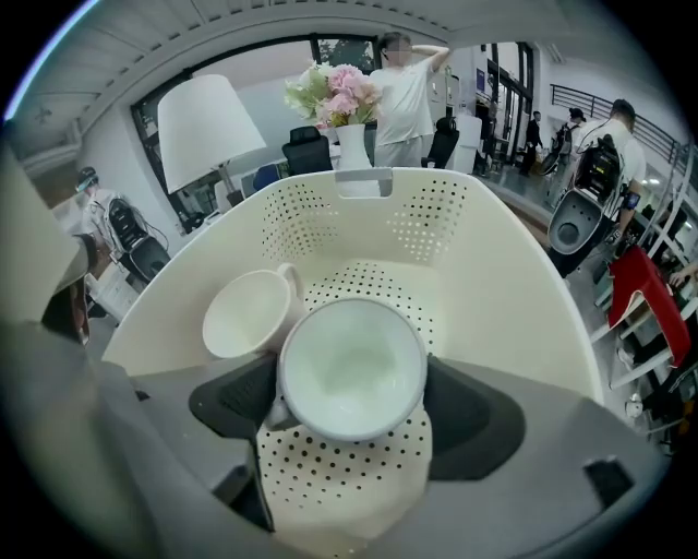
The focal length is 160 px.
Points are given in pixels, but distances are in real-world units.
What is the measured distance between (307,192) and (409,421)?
0.972ft

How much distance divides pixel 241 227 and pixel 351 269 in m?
0.162

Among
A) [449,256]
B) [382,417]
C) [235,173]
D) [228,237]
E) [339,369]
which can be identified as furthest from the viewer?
[235,173]

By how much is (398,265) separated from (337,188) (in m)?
0.142

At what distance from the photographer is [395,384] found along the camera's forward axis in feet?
0.237

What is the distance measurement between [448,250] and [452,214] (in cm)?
4.6

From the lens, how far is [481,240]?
117 millimetres

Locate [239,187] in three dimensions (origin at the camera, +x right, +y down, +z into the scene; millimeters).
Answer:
(-1326, -1072, 1630)

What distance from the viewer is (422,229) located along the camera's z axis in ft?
0.651

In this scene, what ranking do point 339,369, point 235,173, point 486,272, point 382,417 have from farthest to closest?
point 235,173, point 486,272, point 339,369, point 382,417

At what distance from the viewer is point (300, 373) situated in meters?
0.076

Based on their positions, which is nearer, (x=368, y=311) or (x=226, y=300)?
(x=368, y=311)

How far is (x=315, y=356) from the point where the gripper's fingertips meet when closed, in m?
0.028

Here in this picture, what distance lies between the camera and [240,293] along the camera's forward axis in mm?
130

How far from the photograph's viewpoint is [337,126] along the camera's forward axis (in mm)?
240

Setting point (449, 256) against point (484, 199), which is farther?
point (449, 256)

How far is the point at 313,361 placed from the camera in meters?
0.082

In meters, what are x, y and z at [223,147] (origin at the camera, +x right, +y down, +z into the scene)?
(-0.192, -0.195, 0.175)

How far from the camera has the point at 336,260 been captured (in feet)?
0.894

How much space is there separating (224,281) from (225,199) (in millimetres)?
2302

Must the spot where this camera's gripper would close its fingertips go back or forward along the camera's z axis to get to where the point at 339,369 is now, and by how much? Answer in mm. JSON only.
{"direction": "back", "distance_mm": 23}

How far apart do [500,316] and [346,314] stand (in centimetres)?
10.0

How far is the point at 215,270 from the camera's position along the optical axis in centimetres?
13.7

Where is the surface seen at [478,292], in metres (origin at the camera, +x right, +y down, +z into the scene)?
(0.108, 0.013, 0.117)

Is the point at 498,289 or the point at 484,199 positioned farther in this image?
the point at 484,199

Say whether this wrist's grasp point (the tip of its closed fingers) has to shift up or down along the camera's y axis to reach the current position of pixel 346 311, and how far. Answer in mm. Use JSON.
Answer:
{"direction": "up", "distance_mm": 33}

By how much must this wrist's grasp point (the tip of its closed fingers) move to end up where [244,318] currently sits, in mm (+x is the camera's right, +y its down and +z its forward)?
(-83, -16, 20)
